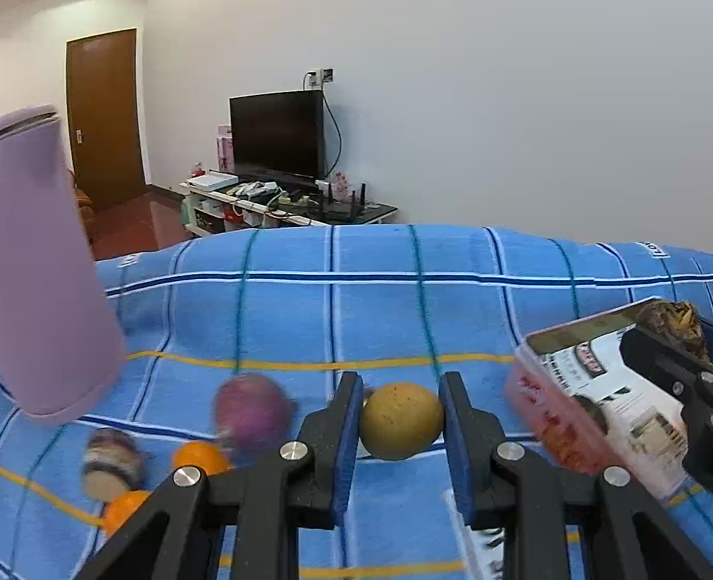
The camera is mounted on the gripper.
The z-distance from the camera to the point at (288, 180) is 1.8 m.
Between the point at (524, 69) and the point at (171, 113), the one closer to the camera is the point at (524, 69).
From the camera's viewpoint, the farther of the point at (410, 84) and the point at (186, 210) is the point at (186, 210).
As the crow flies, the point at (288, 180) to the point at (186, 210) is 1.1 m.
